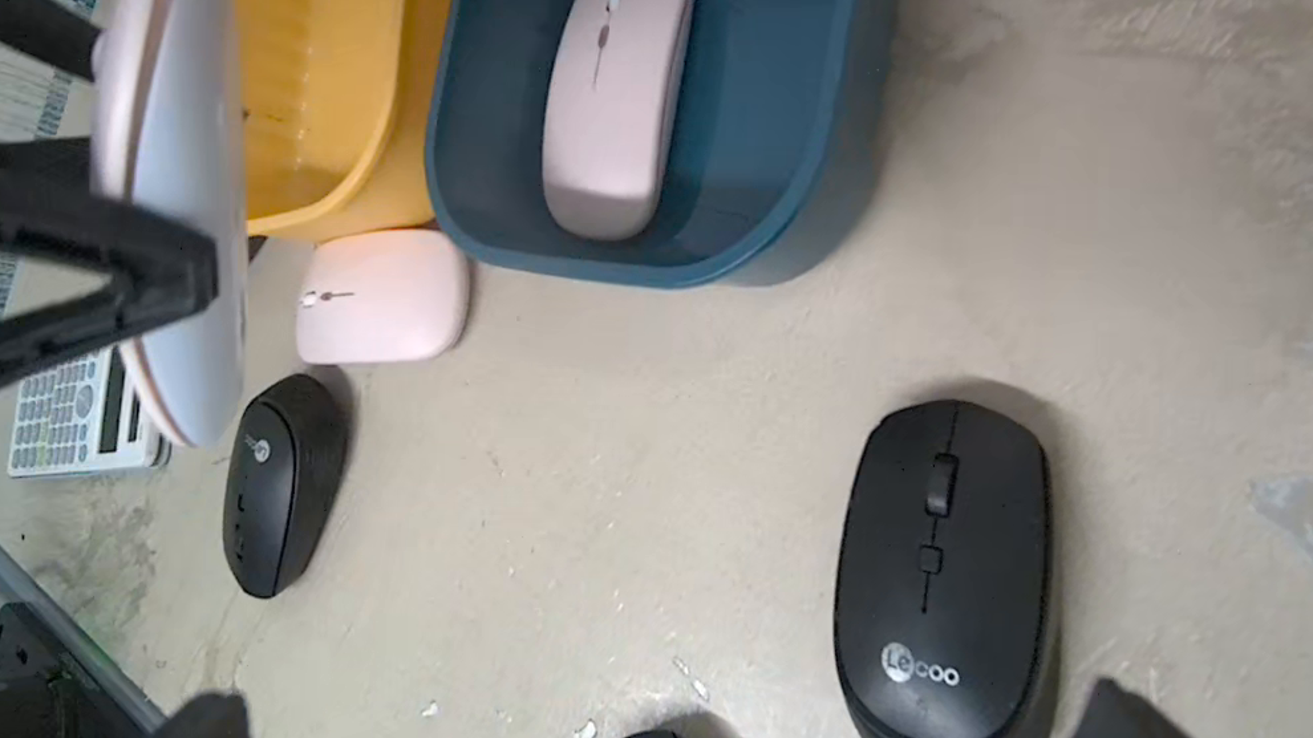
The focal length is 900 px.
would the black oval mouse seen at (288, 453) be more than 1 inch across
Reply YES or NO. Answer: YES.
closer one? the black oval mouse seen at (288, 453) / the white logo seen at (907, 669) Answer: Closer: the white logo
